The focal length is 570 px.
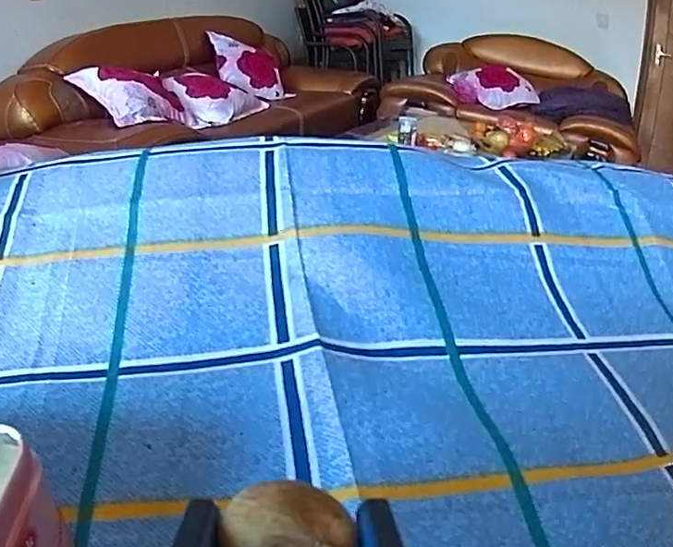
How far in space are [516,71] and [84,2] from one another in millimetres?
2562

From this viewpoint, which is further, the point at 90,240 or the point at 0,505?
the point at 90,240

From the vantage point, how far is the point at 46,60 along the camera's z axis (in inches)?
84.53

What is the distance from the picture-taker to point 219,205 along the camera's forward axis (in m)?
0.311

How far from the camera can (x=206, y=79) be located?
8.224ft

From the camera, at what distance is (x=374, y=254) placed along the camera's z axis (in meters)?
0.293

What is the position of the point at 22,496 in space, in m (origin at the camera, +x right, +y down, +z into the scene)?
(-0.083, 0.057, 0.124)

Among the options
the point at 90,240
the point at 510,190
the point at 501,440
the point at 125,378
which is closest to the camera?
the point at 501,440

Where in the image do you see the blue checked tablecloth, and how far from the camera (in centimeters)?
(395, 315), 26.6 centimeters

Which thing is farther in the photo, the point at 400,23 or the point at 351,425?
the point at 400,23

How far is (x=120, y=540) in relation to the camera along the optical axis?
0.159 metres

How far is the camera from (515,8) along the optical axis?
3.646 m

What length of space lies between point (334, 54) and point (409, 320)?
3791 mm

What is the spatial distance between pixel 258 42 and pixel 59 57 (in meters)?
1.375

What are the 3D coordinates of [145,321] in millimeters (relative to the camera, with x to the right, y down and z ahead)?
(-91, 21, 258)

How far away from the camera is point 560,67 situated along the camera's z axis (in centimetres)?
333.4

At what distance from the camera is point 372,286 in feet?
0.913

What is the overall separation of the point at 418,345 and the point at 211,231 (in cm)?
12.8
